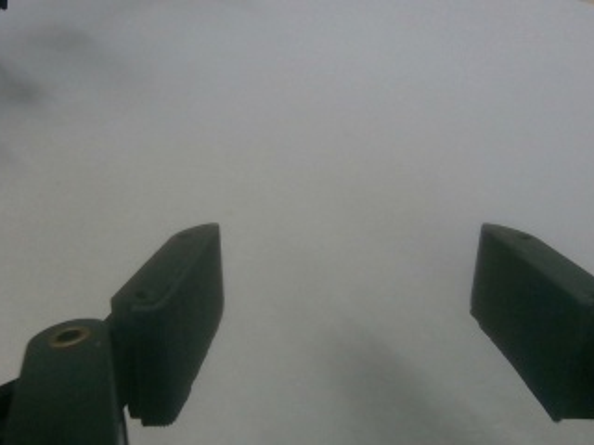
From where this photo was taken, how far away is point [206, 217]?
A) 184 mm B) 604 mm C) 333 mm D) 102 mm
A
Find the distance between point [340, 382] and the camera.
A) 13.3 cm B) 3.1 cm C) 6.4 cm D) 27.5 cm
A
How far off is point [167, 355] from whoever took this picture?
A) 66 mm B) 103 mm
A
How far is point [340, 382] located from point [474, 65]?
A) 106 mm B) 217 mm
B
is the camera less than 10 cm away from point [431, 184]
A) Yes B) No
B
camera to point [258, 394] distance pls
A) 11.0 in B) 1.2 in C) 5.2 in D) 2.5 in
C
